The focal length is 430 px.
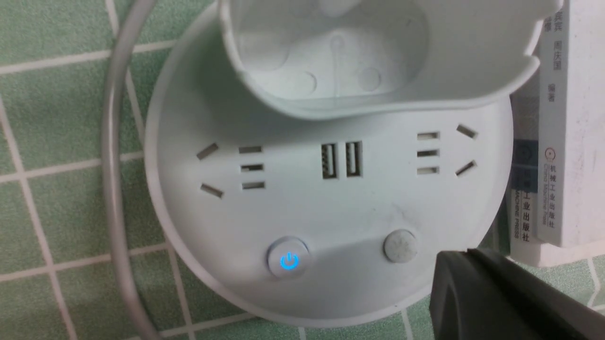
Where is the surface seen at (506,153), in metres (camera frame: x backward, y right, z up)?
(-0.163, 0.077, 0.008)

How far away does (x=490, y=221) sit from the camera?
16.9 cm

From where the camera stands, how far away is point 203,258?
0.502 ft

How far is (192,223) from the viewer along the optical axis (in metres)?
0.149

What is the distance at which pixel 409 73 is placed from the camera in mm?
150

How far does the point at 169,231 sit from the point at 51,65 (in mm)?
77

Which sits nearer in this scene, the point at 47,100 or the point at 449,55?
the point at 449,55

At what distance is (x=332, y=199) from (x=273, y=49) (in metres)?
0.055

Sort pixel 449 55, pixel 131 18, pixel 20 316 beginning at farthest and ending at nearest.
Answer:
pixel 20 316 > pixel 131 18 > pixel 449 55

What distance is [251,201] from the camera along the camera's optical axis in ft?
0.489

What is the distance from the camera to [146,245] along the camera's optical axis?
0.179m

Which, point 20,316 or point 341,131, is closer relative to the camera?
point 341,131

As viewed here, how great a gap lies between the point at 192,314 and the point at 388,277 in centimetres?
8.8

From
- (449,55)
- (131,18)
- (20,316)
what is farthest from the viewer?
(20,316)

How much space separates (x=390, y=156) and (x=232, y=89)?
0.197 feet

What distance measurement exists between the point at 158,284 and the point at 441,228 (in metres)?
0.119

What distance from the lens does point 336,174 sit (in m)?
0.152

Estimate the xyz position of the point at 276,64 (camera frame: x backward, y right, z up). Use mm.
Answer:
(-143, -9, 37)

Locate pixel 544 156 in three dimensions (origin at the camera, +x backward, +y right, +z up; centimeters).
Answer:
(-16.1, 9.0, 0.7)

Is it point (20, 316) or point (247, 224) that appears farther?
point (20, 316)

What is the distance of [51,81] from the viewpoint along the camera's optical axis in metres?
0.161

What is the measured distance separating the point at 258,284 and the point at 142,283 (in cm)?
5.8

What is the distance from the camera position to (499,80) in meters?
0.100
